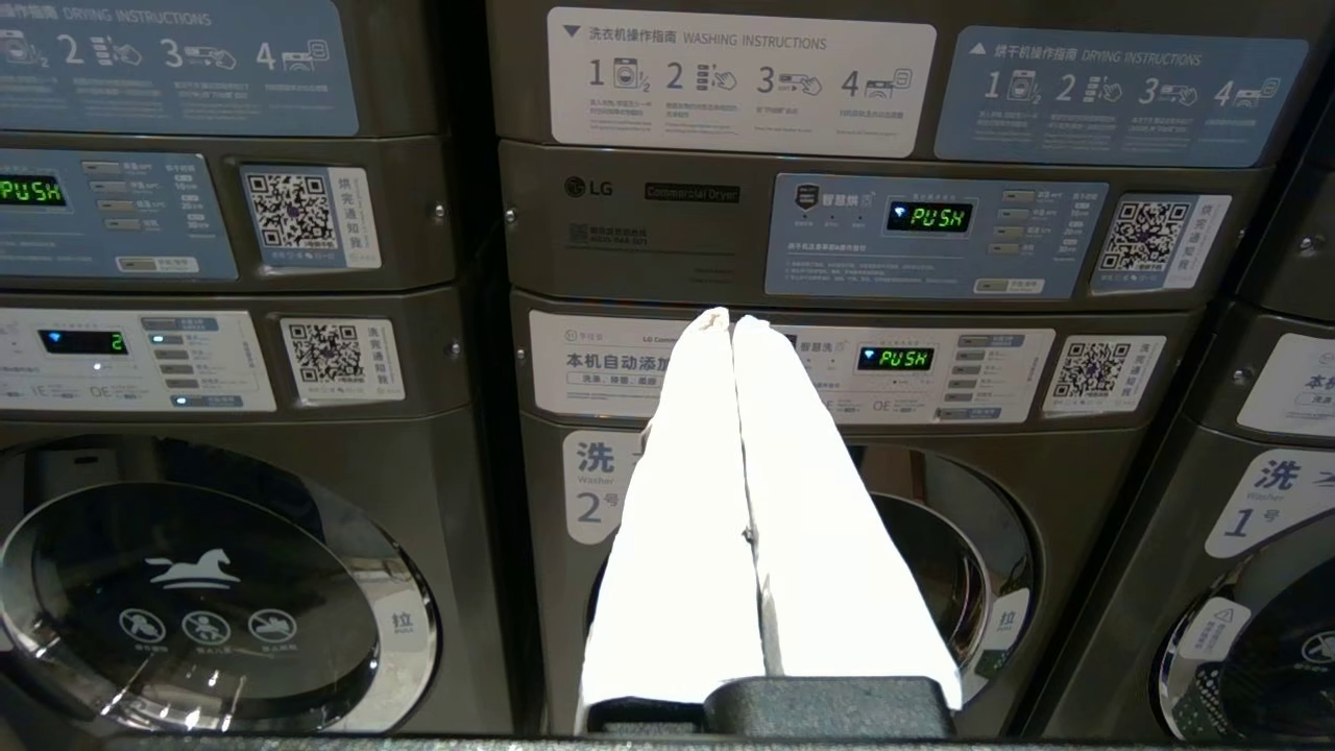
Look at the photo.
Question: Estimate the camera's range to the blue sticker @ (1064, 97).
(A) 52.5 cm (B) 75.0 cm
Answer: (A) 52.5 cm

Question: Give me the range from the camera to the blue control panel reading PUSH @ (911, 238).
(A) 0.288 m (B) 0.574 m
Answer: (B) 0.574 m

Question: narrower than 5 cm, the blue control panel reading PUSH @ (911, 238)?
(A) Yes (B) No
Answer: (B) No

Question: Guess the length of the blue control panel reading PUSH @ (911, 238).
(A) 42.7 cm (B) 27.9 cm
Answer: (B) 27.9 cm

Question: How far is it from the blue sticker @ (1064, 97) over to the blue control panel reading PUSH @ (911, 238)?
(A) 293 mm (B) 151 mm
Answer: (B) 151 mm

